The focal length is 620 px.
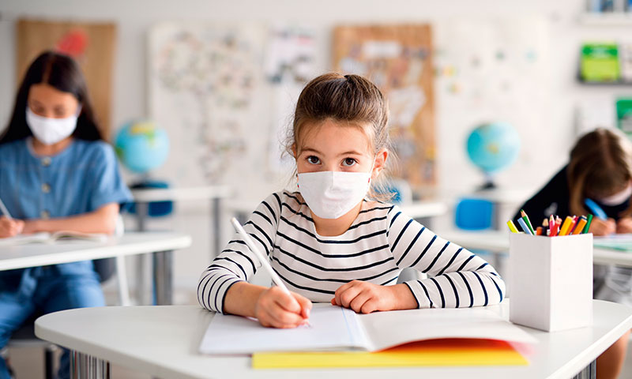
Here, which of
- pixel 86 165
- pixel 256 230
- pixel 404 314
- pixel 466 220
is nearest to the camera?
pixel 404 314

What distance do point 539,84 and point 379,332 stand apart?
3977 millimetres

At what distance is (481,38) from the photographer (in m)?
4.39

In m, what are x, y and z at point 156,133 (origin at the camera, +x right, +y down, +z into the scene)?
(-1.01, -0.35, 3.90)

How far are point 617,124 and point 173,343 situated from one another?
4.30m

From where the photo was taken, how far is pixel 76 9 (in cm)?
454

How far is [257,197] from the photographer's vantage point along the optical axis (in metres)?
4.09

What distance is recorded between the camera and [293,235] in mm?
1178

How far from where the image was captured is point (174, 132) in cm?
455

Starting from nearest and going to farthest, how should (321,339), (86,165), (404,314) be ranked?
1. (321,339)
2. (404,314)
3. (86,165)

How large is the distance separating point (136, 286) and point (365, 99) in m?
3.31

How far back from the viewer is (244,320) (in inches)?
34.3

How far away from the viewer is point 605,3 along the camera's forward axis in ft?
14.1

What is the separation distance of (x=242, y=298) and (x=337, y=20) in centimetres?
389

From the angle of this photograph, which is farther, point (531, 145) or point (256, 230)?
point (531, 145)

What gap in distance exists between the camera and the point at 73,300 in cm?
161

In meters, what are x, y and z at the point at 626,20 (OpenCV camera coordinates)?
(2.16, -1.17, 4.29)

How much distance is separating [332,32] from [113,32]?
1608 millimetres

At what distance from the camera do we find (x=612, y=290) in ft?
6.39

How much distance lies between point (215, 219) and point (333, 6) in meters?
1.80

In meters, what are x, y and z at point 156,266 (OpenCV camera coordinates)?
(-0.46, 0.22, 1.76)

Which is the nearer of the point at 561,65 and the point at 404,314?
the point at 404,314

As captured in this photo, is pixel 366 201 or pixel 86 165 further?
pixel 86 165
